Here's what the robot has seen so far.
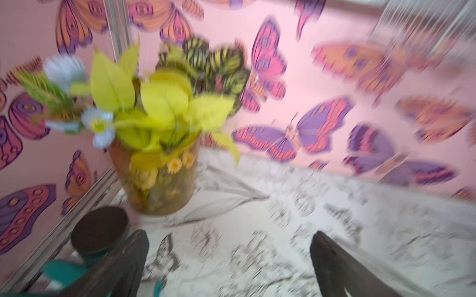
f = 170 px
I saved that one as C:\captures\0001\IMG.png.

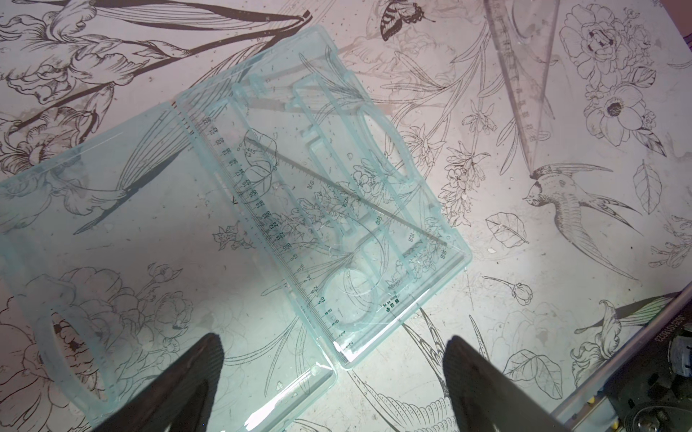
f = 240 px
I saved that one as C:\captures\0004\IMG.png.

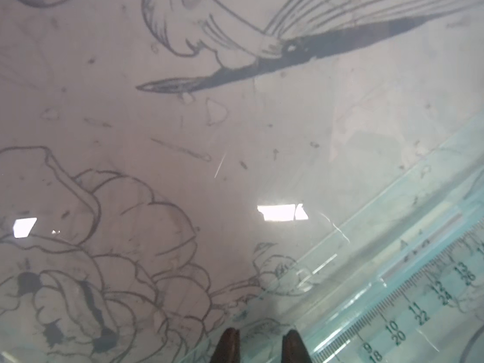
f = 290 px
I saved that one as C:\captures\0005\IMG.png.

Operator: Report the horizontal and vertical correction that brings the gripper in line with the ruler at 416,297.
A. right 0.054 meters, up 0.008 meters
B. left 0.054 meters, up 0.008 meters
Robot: A. right 0.054 meters, up 0.008 meters
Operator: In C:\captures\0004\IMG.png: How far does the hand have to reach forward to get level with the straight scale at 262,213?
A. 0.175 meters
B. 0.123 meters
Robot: B. 0.123 meters
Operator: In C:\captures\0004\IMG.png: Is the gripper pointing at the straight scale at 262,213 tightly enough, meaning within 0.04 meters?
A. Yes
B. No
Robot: B. No
